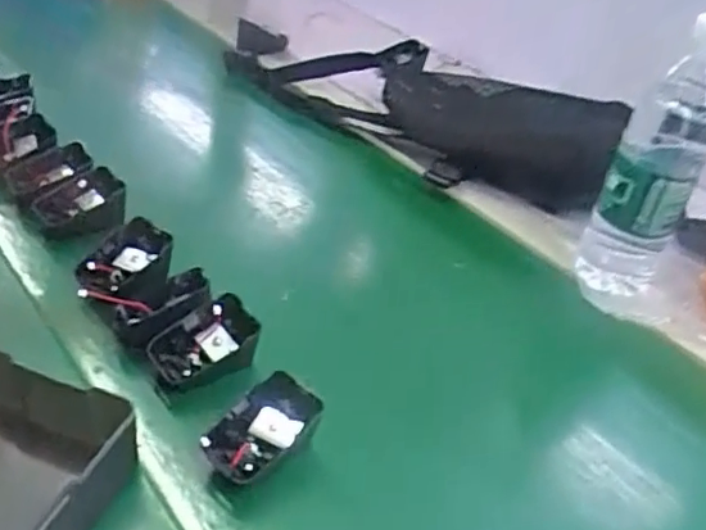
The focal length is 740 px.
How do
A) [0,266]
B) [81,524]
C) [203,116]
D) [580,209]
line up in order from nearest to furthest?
1. [81,524]
2. [0,266]
3. [580,209]
4. [203,116]

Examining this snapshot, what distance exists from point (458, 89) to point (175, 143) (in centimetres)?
52.8

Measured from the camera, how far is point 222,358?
1.571 ft

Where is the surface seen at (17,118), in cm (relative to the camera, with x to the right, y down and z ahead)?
(-30.1, -13.1, 65.4)

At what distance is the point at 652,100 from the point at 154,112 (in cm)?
78.7

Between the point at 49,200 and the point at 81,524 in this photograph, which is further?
the point at 49,200

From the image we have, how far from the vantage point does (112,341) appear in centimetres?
51.1

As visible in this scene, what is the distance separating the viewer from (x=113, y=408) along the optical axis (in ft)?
1.340

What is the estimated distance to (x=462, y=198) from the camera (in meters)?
0.728

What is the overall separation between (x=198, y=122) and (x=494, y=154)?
54.6cm

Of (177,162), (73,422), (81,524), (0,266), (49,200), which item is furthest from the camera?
(177,162)

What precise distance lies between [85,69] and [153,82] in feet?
0.659

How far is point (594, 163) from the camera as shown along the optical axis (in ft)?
2.194

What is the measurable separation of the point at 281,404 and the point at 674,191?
0.339m

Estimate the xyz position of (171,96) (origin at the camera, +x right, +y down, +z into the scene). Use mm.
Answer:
(-263, -243, 1059)

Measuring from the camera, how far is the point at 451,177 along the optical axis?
74.3 cm

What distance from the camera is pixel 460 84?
2.827 ft

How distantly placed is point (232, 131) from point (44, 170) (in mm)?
501

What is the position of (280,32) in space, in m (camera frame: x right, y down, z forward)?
(-0.108, -0.344, 1.088)

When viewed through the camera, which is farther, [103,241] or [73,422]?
[103,241]

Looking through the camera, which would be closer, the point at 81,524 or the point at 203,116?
the point at 81,524

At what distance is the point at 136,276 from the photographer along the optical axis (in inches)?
21.00

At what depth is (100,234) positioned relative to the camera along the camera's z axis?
0.571 meters
